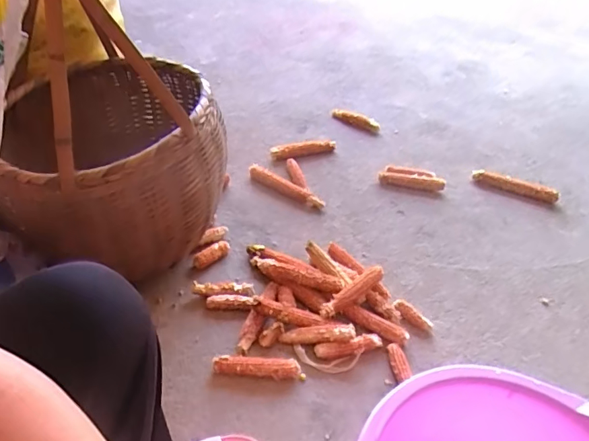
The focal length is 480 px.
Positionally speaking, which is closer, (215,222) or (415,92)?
(215,222)

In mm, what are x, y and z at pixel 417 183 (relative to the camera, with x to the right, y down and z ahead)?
(297, -92, 1197)

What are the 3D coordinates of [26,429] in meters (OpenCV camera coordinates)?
(-0.144, 0.112, 0.244)

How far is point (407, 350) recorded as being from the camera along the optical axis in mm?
867

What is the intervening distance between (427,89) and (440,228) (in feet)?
2.29

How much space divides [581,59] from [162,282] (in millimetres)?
1802

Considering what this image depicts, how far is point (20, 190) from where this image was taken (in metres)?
0.62

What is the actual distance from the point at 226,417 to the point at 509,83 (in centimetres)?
149.3

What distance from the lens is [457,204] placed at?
1.17 meters

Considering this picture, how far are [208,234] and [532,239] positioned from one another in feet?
2.35

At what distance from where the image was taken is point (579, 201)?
1.25m

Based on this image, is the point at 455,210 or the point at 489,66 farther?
the point at 489,66

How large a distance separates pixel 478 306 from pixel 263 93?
0.87 meters

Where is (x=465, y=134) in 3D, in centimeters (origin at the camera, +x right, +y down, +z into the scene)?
(49.6, -25.3, 144.3)

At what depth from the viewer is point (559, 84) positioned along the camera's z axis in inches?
67.05

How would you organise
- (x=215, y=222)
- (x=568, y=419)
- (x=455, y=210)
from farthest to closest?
(x=455, y=210)
(x=215, y=222)
(x=568, y=419)

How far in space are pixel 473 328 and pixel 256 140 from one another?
2.309ft

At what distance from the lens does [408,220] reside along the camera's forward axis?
1.12m

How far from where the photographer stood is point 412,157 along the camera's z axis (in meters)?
1.31

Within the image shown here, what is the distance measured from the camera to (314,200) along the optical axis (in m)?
1.09

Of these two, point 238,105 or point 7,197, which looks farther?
point 238,105

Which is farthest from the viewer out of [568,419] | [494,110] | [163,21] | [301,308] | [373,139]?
[163,21]

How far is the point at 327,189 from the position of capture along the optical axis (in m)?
1.17
